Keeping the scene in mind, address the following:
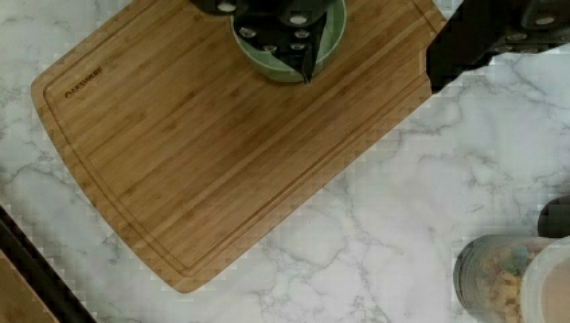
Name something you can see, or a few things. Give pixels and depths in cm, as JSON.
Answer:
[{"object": "cutting board", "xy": [202, 148], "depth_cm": 44.6}, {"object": "green bowl", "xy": [332, 43], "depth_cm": 41.4}]

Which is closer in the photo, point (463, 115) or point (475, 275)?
point (475, 275)

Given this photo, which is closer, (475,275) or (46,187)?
(475,275)

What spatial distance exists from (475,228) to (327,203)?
0.16 meters

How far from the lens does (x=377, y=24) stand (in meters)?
0.46

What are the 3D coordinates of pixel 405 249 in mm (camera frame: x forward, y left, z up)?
(443, -122, -99)

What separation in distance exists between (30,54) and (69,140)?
4.52 inches

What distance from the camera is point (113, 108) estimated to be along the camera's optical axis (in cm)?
45.5

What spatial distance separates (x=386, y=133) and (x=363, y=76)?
0.07 metres

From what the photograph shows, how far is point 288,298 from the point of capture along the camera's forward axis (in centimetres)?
43.8

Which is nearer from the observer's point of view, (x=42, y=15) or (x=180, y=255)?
(x=180, y=255)

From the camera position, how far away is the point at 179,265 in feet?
1.41

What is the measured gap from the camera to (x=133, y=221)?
43.6cm

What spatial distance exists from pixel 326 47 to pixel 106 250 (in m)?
0.32

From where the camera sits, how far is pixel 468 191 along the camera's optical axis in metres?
0.45

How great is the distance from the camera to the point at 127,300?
0.44 meters

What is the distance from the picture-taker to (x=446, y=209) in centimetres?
44.8

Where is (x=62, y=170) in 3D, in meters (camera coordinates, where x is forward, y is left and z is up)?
(0.458, 0.251, -0.014)
